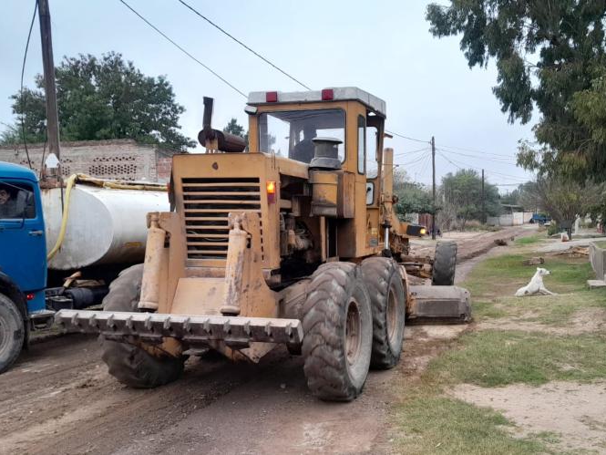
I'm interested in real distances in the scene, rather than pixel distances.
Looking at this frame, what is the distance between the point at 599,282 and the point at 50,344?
32.3ft

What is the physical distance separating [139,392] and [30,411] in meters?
0.96

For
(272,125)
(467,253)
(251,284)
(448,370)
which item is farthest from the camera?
(467,253)

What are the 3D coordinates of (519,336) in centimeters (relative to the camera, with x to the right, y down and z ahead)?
(287, 144, 793)

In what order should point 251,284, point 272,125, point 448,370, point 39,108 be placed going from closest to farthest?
point 251,284 < point 448,370 < point 272,125 < point 39,108

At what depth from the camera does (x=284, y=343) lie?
194 inches

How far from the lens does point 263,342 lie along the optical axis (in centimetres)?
501

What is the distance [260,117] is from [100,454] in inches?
175

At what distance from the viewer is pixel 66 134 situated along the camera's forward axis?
99.2 feet

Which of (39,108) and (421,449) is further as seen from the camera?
(39,108)

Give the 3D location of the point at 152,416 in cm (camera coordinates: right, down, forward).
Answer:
(-130, 164, 542)

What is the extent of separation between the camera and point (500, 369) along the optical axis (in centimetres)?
641

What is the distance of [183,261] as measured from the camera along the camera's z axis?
5.84 metres

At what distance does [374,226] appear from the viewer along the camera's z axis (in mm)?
8304

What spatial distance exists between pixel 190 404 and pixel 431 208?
40.5 meters

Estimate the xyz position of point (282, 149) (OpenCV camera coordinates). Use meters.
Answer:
(-0.25, -0.98, 7.71)

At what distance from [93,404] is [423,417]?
3097 mm

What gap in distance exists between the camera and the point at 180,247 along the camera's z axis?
581cm

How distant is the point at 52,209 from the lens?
31.0 feet

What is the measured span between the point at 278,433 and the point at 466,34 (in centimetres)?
1761

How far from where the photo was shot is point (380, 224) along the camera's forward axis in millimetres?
8672

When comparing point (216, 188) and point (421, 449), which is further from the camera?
point (216, 188)

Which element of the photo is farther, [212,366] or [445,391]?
[212,366]
